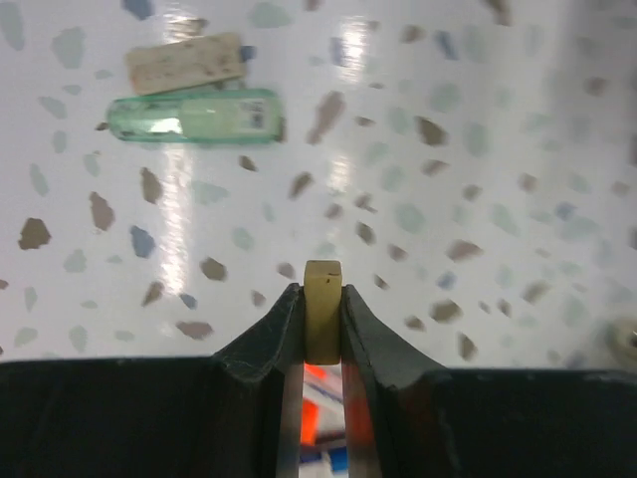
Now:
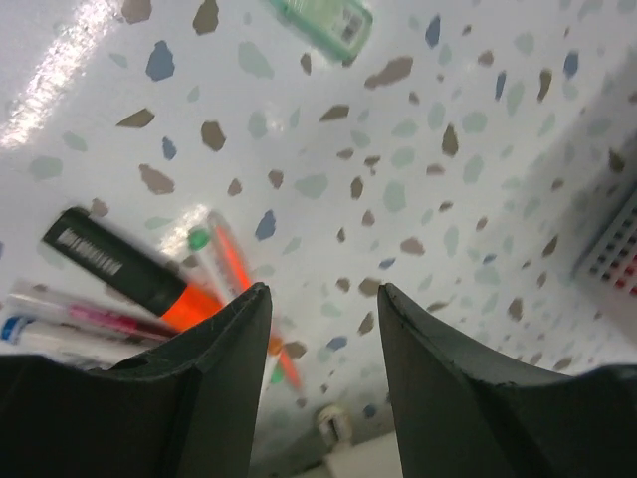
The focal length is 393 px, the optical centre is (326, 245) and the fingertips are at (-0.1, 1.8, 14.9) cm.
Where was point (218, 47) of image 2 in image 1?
[173, 201]
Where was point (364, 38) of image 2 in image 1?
[279, 109]
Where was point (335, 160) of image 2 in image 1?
[328, 222]
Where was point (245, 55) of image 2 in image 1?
[197, 192]
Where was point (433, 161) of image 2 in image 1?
[425, 161]
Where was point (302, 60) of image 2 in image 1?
[241, 164]
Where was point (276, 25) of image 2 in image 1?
[202, 153]
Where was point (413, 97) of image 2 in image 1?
[363, 120]
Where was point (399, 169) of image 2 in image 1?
[396, 190]
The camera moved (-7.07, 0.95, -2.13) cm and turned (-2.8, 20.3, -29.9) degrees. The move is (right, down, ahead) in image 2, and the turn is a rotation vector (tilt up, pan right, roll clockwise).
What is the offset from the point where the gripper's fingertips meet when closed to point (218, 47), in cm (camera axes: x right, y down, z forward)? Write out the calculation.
Same point in image 1: (173, 201)
Lens distortion: small
Corrected for the turn = (173, 201) rotated by (2.8, -20.3, 29.9) degrees = (45, 42)
Disparity in x = 45 - 218 = -173 px
Pixels from centre = 45 - 326 = -281 px
Depth = (focal length * move right - pixels from centre * move ahead) / disparity = (393 * (-7.07) - (-281) * (-2.13)) / (-173) = (-2778.51 - 598.53) / (-173) = -3377.04 / (-173) = 19.5 cm
Right of the camera = (x - centre x) * depth / focal length = (218 - 326) * 19.5 / 393 = -5.4 cm
Down from the camera = (y - centre y) * depth / focal length = (47 - 245) * 19.5 / 393 = -9.8 cm
Offset = (right, down, depth) - fingertips = (-5.4, -9.8, 19.5) - (-0.1, 1.8, 14.9) = (-5.3, -11.6, 4.6) cm
Between the fingers? no
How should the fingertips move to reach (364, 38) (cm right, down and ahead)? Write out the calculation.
Same point in image 1: (279, 109)
Lens distortion: small
Corrected for the turn = (279, 109) rotated by (2.8, -20.3, 29.9) degrees = (221, 33)
Disparity in x = 221 - 364 = -143 px
Pixels from centre = 221 - 326 = -105 px
Depth = (focal length * move right - pixels from centre * move ahead) / disparity = (393 * (-7.07) - (-105) * (-2.13)) / (-143) = (-2778.51 - 223.65) / (-143) = -3002.16 / (-143) = 21.0 cm
Right of the camera: about 2.1 cm
Down from the camera: about -11.2 cm
Offset = (right, down, depth) - fingertips = (2.1, -11.2, 21.0) - (-0.1, 1.8, 14.9) = (2.2, -13.0, 6.1) cm
Between the fingers? no
